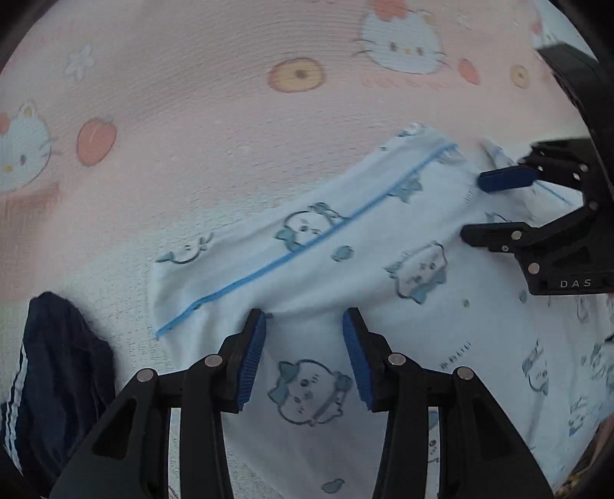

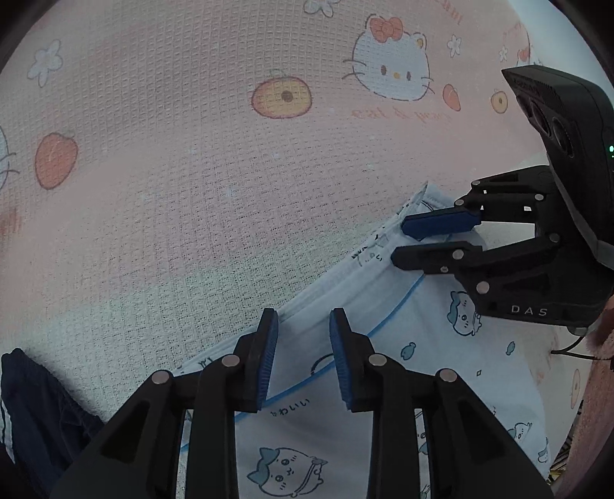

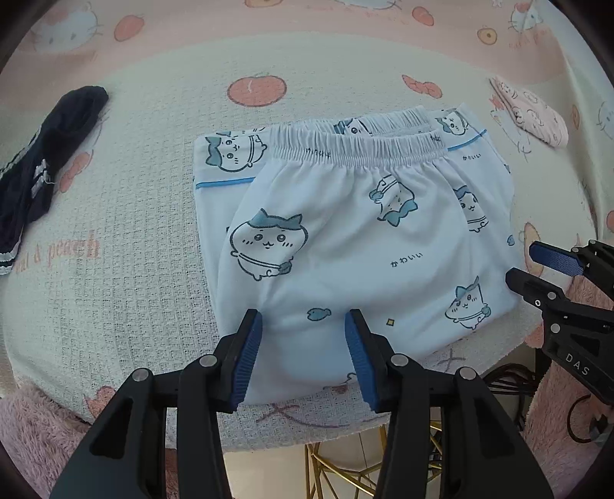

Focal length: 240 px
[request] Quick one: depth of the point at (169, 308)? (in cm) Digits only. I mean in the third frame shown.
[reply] 12.7
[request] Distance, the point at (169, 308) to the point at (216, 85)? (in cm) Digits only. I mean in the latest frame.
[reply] 20.3
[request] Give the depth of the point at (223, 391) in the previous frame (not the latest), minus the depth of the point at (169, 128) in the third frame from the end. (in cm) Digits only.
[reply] -13.6
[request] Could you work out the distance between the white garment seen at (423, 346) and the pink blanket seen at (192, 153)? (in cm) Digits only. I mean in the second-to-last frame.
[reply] 25.3
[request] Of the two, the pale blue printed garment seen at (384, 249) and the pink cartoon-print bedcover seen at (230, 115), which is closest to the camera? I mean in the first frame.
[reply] pale blue printed garment
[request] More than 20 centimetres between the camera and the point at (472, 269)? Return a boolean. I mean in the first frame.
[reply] False
